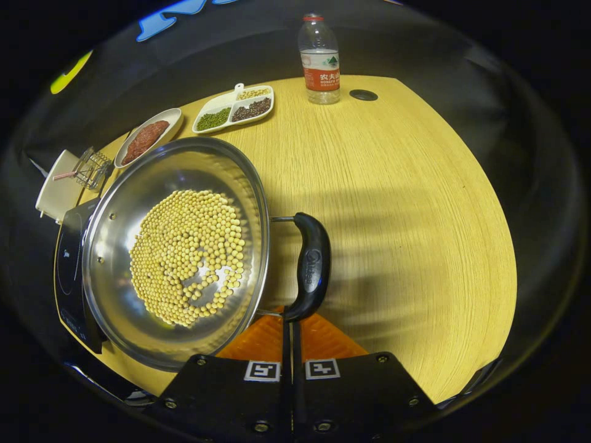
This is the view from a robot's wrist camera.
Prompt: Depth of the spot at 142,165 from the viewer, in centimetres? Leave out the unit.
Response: 19.8

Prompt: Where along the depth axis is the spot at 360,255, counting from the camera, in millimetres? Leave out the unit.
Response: 182

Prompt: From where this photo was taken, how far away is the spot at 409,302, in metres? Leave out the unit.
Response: 0.154

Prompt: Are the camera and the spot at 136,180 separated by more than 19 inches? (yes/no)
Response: no

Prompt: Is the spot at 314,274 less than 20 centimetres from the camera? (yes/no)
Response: yes

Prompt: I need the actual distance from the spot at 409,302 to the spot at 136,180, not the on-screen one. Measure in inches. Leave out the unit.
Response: 14.6

